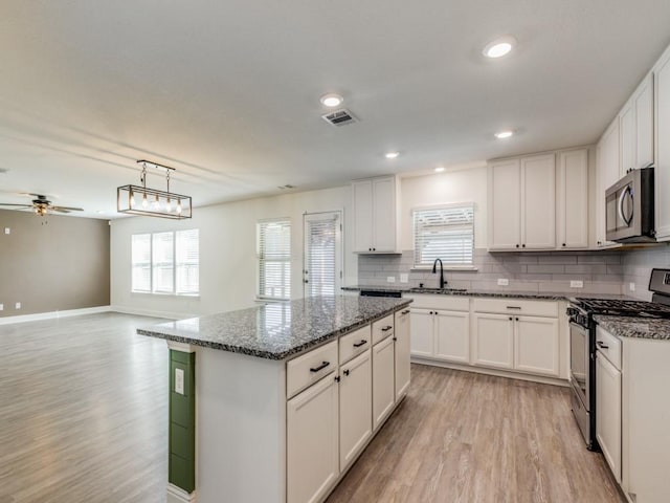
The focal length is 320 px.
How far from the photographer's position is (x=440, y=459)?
221 cm

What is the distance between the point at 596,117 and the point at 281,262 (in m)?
4.90

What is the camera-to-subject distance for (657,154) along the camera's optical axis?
2.06 meters

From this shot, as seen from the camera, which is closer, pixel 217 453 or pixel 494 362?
pixel 217 453

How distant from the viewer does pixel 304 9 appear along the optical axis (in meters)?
1.59

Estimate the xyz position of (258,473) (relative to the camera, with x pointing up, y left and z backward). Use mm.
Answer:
(-1030, 358, -1507)

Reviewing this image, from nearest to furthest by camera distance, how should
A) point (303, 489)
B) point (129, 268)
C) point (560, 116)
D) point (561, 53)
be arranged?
point (303, 489) < point (561, 53) < point (560, 116) < point (129, 268)

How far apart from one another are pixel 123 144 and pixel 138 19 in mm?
2073

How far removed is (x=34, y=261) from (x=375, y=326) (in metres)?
9.04

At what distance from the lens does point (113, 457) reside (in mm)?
2244

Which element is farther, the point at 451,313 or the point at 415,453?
the point at 451,313

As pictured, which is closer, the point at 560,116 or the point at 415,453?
the point at 415,453

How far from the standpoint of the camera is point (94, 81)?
2191 mm

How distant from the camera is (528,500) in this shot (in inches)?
72.1

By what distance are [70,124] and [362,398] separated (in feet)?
11.0

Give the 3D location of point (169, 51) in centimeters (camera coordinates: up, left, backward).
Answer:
(117, 97, -189)

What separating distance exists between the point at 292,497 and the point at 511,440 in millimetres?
1803

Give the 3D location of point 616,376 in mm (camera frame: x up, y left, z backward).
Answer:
(-712, -1600, -1844)

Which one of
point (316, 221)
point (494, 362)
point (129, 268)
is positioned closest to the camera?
point (494, 362)

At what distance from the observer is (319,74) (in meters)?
2.15

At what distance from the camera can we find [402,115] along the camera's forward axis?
278 centimetres

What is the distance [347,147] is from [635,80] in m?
2.34

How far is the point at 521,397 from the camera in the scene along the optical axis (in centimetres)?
321
